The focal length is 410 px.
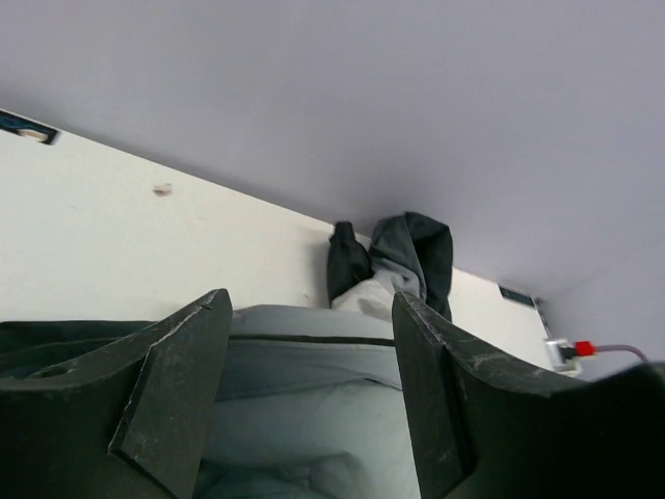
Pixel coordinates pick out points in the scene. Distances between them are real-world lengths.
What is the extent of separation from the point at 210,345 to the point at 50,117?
2.002 feet

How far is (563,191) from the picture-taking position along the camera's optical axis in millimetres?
699

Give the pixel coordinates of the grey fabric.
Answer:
(312, 395)

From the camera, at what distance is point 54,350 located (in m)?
0.41

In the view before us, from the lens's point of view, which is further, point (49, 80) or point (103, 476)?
point (49, 80)

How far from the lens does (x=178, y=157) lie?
63.7 cm

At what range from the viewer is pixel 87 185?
0.55 m

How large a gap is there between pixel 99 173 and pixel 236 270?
236 millimetres

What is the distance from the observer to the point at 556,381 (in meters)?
0.07

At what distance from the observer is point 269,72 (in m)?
0.53

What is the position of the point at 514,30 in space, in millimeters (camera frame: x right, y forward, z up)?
(227, 483, 266)

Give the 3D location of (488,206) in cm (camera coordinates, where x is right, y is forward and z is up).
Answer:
(29.4, 72.9, 8.4)

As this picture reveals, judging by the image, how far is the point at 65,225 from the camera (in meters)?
0.50

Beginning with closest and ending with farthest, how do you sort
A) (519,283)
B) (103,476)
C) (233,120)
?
1. (103,476)
2. (233,120)
3. (519,283)

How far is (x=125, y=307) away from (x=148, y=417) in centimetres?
44.6

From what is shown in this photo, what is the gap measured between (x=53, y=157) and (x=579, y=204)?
844 mm

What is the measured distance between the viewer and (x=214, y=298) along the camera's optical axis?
0.440ft

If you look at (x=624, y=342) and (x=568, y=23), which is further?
(x=624, y=342)
